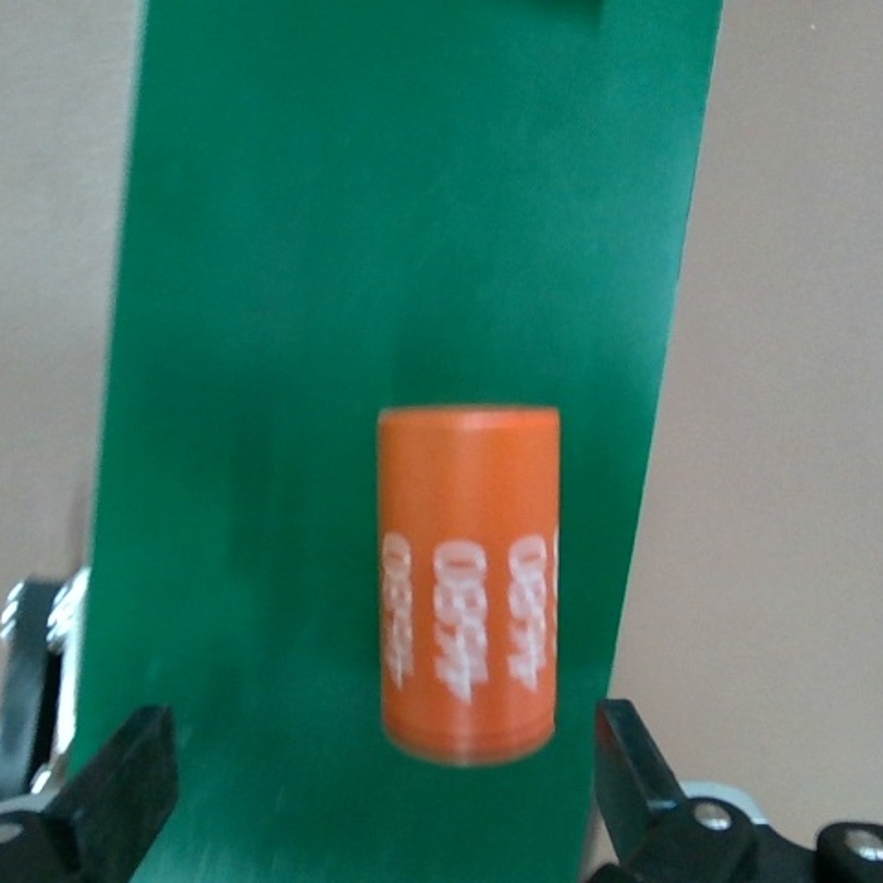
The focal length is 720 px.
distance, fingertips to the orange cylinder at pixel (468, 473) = 62 mm.
